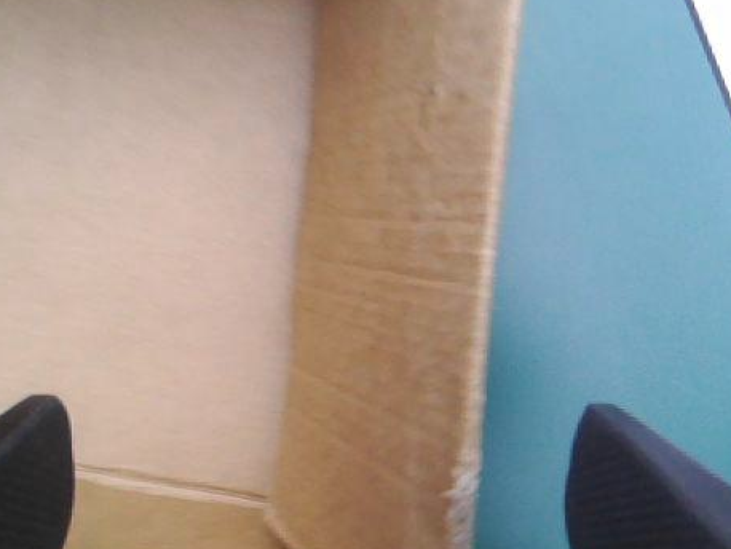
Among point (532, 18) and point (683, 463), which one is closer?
point (683, 463)

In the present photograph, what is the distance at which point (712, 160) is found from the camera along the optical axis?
272 mm

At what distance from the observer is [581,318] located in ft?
0.908

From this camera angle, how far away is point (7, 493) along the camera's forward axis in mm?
97

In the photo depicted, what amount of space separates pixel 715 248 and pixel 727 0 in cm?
8.5

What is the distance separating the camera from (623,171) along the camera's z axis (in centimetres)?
27.4

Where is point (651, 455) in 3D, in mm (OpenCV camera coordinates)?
(36, 23, 104)

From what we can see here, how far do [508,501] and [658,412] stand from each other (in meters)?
0.058

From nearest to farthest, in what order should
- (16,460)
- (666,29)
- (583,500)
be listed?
1. (16,460)
2. (583,500)
3. (666,29)

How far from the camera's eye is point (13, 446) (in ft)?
0.324

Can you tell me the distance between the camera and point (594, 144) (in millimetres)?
274

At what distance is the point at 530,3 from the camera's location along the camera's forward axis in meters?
0.274

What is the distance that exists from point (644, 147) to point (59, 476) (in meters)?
0.222

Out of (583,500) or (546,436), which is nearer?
(583,500)

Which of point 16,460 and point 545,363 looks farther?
point 545,363

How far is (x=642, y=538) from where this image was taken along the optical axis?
0.335 ft

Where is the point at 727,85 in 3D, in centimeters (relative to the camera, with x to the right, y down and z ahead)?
(12.0, -6.3, 27.3)

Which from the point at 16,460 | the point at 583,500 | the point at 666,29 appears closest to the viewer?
the point at 16,460

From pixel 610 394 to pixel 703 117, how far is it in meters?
0.098

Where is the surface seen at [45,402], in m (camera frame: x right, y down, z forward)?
(-0.046, 0.019, 0.112)

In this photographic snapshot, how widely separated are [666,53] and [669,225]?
0.058 m

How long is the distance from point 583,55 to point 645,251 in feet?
0.229

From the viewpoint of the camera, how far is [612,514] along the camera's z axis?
11.0 centimetres
